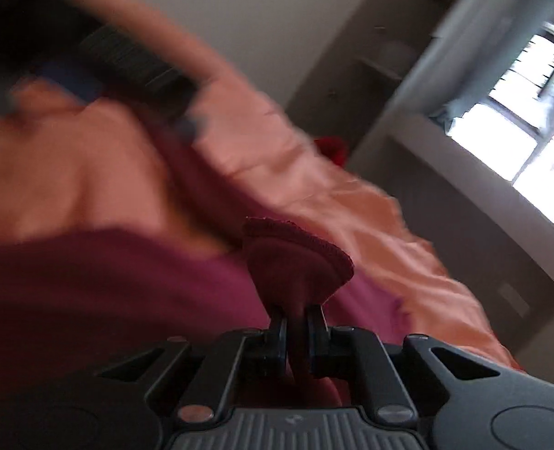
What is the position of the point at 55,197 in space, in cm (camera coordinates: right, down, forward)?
(-15.2, -1.9, 19.5)

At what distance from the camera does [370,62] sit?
2.067 metres

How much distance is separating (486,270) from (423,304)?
1898mm

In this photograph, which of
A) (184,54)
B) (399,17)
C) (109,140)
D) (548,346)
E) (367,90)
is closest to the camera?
(109,140)

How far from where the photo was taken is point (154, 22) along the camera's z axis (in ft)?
2.167

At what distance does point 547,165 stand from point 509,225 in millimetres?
975

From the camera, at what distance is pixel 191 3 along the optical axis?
136.5 cm

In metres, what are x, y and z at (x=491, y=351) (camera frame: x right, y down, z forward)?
(0.352, 0.208, 0.451)

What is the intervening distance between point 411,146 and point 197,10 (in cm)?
138.0

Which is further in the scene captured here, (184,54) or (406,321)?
(184,54)

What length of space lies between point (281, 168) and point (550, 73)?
1.825 m

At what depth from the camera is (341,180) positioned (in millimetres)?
741

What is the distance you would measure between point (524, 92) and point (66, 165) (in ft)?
9.062

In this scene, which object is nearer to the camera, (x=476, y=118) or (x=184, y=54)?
(x=184, y=54)

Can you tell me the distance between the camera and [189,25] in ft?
4.770

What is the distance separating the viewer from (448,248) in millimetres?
2118

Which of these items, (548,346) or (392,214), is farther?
(548,346)

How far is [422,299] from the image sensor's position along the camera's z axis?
44.7cm

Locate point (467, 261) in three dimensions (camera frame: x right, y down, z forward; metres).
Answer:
(1.274, 0.241, 2.018)

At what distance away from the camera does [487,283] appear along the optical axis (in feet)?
6.256

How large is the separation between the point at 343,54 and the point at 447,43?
70.1 centimetres

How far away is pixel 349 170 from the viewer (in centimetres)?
195.3

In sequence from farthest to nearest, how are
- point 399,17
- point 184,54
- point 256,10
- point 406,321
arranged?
1. point 399,17
2. point 256,10
3. point 184,54
4. point 406,321
